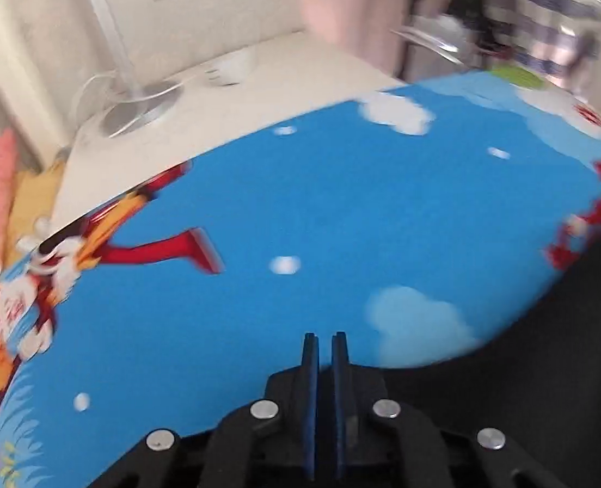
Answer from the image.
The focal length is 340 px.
Is the blue cartoon sheet @ 327,209 more than 10 centimeters from where the picture was taken? (yes/no)
yes
What's the distance from my viewpoint to point 512,152? I need it in centimetres. Reply in plain English.
24.7 centimeters from the camera.
Point 343,197 is how far from the camera? I need it in centimetres. Reply in plain English.
23.6 centimeters, roughly.
Say the depth of point 70,449. I need it in centimetres. Reply in plain English.
It's 14.7 centimeters away.
